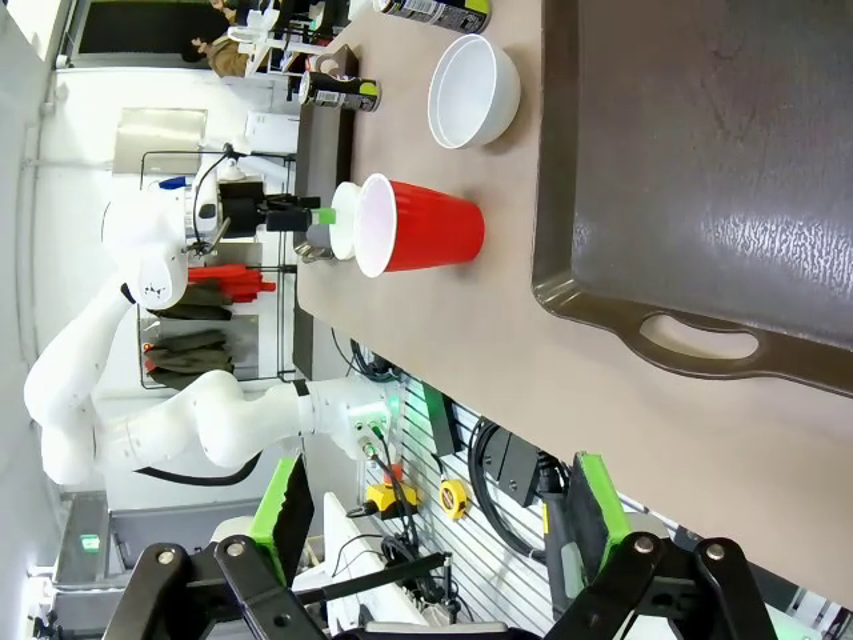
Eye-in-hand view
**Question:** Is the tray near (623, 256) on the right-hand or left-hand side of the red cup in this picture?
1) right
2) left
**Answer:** 1

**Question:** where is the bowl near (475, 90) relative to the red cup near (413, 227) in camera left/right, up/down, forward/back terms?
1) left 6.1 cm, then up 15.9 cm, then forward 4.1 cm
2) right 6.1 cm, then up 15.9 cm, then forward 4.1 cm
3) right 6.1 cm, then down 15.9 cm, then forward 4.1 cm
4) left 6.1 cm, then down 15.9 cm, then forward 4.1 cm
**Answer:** 2

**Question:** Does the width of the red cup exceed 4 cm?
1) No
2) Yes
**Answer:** 2

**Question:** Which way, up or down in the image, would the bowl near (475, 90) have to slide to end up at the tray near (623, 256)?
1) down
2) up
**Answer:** 1

